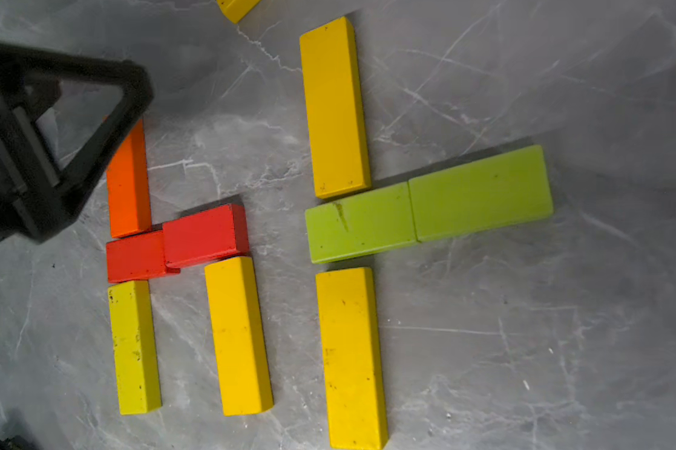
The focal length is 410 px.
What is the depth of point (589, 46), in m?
0.184
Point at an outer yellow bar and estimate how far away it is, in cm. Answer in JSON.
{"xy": [133, 332], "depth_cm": 29.5}
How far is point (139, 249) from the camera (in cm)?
29.3
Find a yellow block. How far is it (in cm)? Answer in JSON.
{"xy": [234, 305], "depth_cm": 25.3}
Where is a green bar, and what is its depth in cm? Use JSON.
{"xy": [488, 194], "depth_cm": 19.0}
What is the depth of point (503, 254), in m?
0.199
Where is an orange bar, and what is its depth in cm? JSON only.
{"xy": [129, 201], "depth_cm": 29.9}
